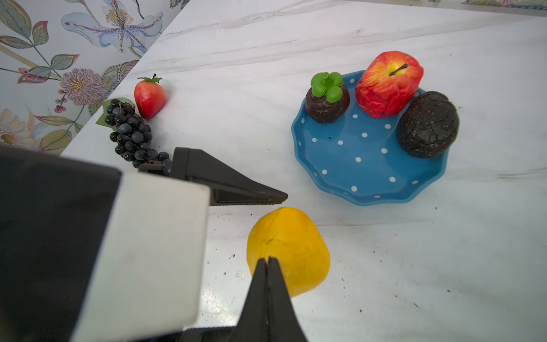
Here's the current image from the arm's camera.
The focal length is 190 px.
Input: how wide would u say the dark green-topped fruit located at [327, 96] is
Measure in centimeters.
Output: roughly 5.8 centimeters
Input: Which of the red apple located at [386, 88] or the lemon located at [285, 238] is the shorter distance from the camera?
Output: the lemon
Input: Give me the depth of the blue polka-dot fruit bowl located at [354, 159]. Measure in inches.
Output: roughly 10.5 inches
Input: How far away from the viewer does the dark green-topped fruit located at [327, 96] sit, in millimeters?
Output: roughly 252 millimeters
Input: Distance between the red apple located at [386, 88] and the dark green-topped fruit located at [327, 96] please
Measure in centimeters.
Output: roughly 6.7 centimeters
